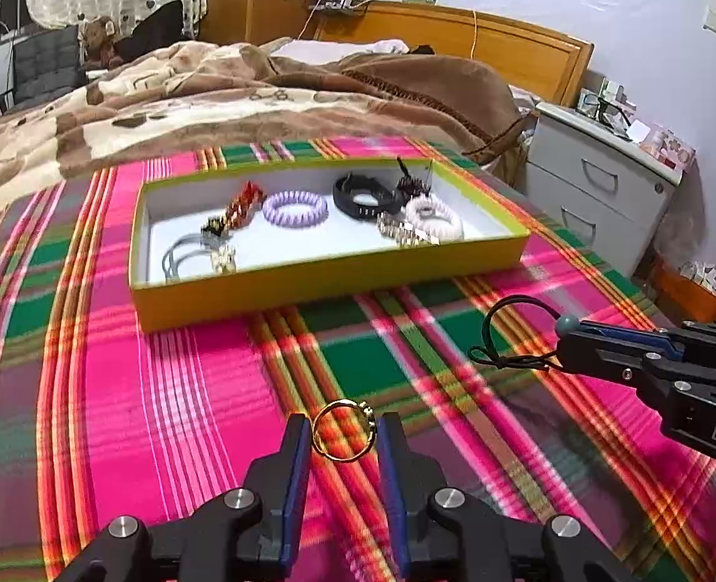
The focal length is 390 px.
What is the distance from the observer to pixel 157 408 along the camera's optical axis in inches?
6.24

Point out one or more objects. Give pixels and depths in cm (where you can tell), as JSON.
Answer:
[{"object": "gold ring", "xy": [343, 430]}, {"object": "yellow tray", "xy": [326, 288], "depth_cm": 22.7}, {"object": "purple coil band", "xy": [296, 209]}]

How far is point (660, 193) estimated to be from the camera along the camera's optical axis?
66.5 centimetres

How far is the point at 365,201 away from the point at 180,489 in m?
0.28

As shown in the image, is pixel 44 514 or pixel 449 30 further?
pixel 449 30

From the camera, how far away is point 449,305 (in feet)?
0.82

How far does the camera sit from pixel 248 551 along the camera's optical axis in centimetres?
6.1

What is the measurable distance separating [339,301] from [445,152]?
374mm

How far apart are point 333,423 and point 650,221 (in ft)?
3.01

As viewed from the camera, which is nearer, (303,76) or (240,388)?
(240,388)

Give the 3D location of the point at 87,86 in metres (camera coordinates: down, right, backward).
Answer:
(-0.689, -0.858, -0.884)

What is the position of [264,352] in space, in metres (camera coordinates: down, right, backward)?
(0.032, -0.049, -0.197)

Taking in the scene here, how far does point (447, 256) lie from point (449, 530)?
0.20 m

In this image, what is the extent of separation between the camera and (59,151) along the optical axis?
1.811ft

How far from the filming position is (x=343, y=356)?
0.20 m

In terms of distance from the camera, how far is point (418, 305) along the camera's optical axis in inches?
9.61

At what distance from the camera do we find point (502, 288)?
0.27m

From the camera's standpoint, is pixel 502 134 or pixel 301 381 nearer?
pixel 301 381
